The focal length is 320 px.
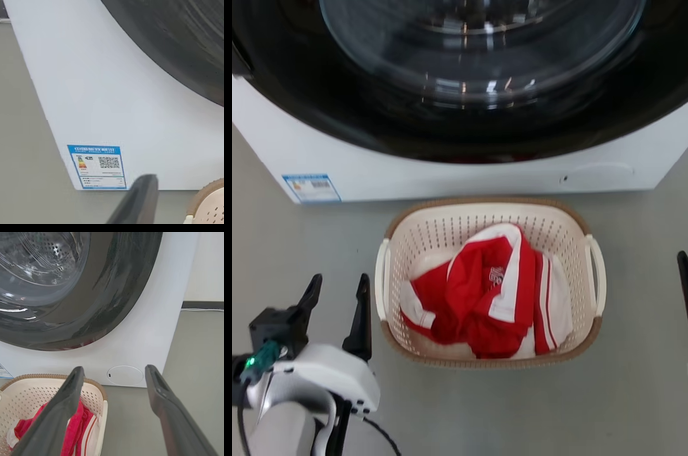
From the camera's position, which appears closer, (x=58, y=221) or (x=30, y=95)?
(x=58, y=221)

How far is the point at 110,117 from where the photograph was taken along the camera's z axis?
40.6cm

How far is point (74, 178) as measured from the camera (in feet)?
1.71

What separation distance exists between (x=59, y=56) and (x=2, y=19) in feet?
2.25

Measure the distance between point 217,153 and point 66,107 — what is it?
204mm

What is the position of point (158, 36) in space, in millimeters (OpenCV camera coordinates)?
(40, -68, 288)

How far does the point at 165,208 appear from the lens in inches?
20.15

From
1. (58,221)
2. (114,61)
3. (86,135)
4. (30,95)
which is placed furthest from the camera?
(30,95)

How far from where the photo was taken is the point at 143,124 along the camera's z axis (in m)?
0.41

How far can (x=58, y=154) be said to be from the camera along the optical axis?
24.80 inches

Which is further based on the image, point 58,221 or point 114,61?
point 58,221

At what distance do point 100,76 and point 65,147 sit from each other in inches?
5.65

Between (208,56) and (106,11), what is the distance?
9.9 centimetres

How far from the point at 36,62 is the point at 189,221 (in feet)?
0.77

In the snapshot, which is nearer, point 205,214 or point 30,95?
point 205,214

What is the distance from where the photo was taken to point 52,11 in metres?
0.32

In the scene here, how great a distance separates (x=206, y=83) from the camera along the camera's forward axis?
1.020 ft

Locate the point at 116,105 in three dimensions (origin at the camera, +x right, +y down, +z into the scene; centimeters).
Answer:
(0.6, -0.8, 39.0)

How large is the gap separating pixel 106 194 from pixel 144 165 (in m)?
0.12

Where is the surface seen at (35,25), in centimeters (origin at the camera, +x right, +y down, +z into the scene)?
(-6.6, -7.9, 33.3)

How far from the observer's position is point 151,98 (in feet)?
1.22

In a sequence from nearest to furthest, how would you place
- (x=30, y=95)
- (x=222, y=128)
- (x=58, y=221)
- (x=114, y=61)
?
(x=114, y=61)
(x=222, y=128)
(x=58, y=221)
(x=30, y=95)

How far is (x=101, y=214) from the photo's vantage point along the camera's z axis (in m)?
0.53
